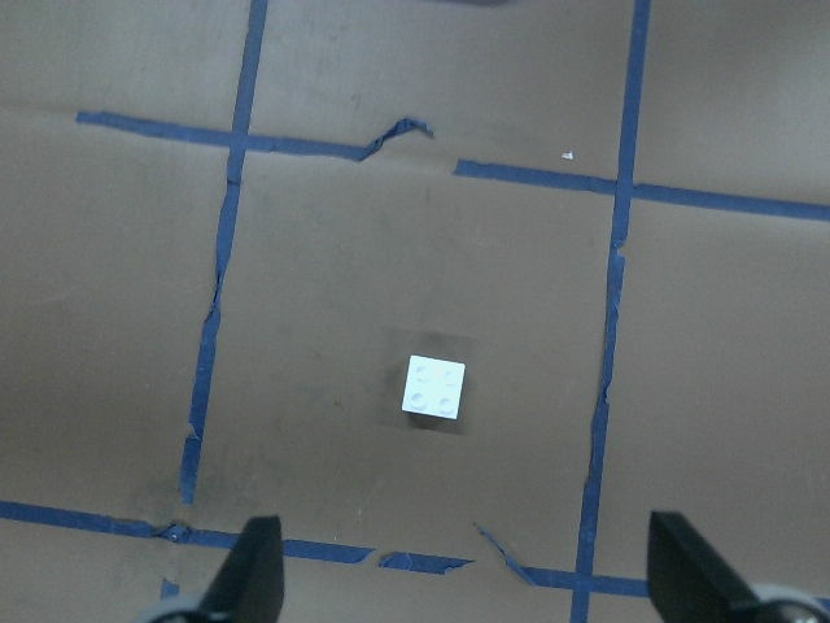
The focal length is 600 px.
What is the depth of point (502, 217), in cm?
36.7
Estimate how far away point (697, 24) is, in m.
0.377
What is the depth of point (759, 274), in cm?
36.7
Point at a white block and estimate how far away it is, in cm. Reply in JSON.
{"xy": [433, 379], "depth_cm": 33.8}
